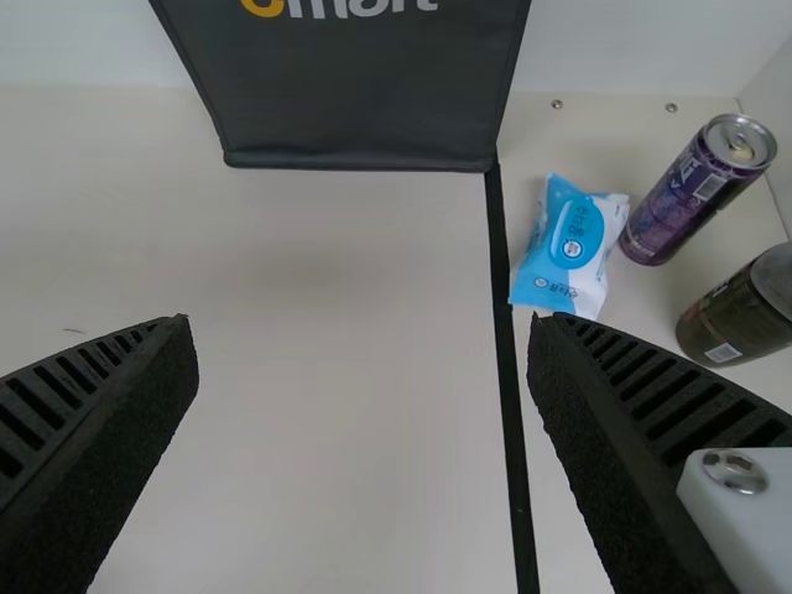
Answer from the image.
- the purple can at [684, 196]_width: 0.054 meters.
